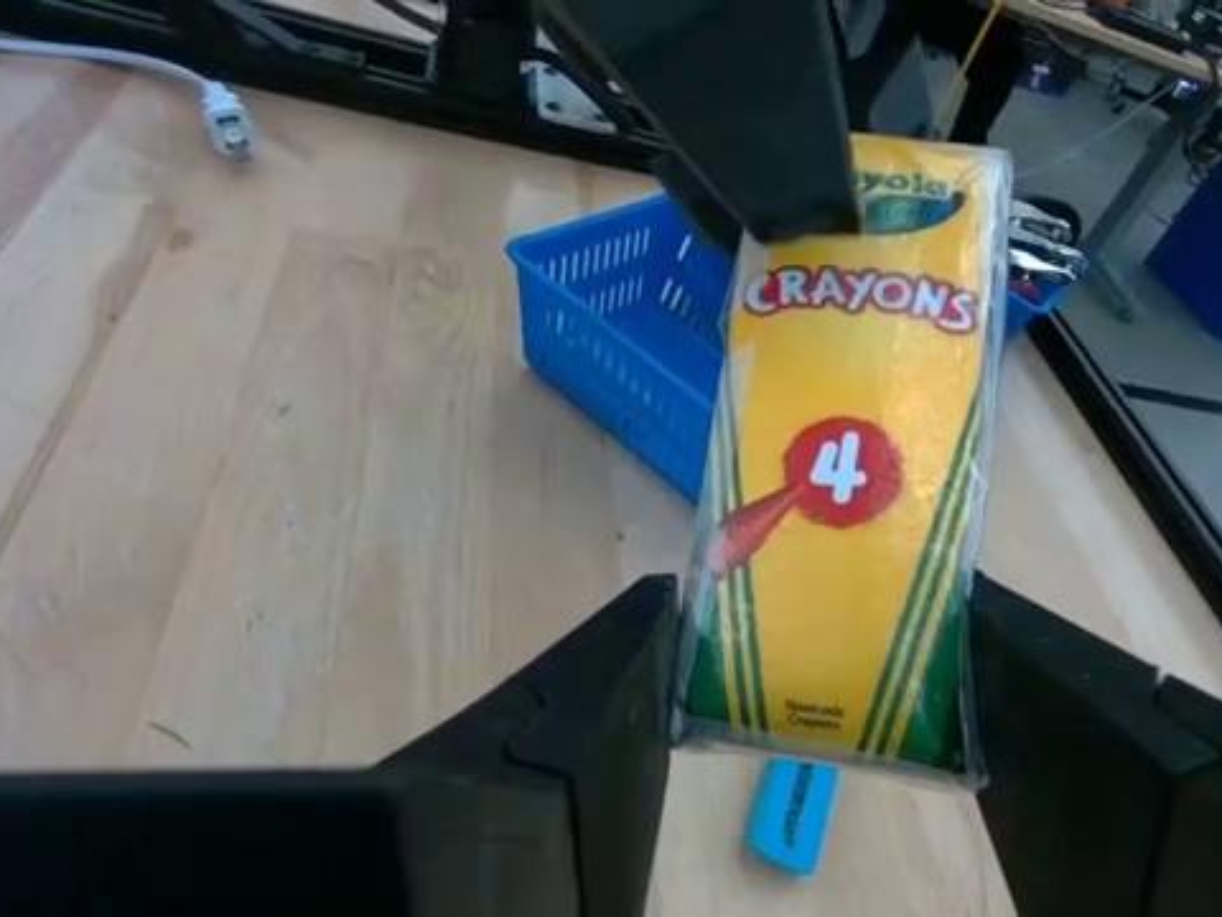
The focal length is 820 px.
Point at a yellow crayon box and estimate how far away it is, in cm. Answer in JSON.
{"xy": [821, 658], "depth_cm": 9.3}
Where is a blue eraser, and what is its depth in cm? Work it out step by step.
Pixel: (800, 785)
Edges: (754, 806), (826, 823)
Span in the image = sqrt((826 - 754)^2 + (823 - 806)^2) = 74 px
Actual span ≈ 2.3 cm
Depth = focal length * actual span / span in the image = 820 * 2.3 / 74 = 25.5 cm
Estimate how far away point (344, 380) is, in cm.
33.0
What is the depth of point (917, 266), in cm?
11.2
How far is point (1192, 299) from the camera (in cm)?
303.1
